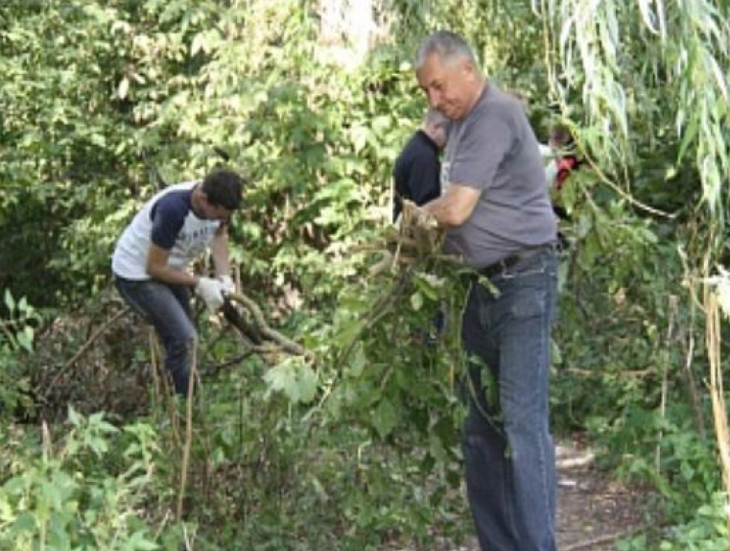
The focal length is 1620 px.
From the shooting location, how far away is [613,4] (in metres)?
4.79

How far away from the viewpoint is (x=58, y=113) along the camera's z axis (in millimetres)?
11188

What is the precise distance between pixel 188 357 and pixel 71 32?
14.1ft

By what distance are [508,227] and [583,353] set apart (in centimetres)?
340

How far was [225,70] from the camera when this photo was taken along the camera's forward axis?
10.9 meters

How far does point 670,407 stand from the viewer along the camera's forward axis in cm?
718

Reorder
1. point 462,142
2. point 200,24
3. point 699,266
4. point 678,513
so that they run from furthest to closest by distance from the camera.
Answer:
point 200,24 > point 699,266 > point 678,513 > point 462,142

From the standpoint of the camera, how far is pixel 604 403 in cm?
841

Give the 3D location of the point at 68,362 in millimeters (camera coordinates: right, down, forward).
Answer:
(-1634, 479, 8907)

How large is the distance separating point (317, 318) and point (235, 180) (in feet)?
7.62

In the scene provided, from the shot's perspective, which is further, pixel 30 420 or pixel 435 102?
pixel 30 420

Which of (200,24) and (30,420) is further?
(200,24)

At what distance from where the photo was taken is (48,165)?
11697 mm

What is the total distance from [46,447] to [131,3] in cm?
797

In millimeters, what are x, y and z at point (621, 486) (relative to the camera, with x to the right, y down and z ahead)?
(1155, 949, 7305)

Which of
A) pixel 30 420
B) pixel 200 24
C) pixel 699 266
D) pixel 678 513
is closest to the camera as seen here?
pixel 678 513

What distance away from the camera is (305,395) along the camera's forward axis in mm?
5467

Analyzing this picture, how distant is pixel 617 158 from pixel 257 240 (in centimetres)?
469

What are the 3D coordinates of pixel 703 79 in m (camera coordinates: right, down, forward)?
(1.01, -0.58, 4.82)

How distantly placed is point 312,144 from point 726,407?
4694 millimetres

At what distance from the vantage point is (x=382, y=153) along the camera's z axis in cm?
1047

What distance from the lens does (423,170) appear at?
7.08 m

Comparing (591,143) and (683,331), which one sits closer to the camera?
(591,143)
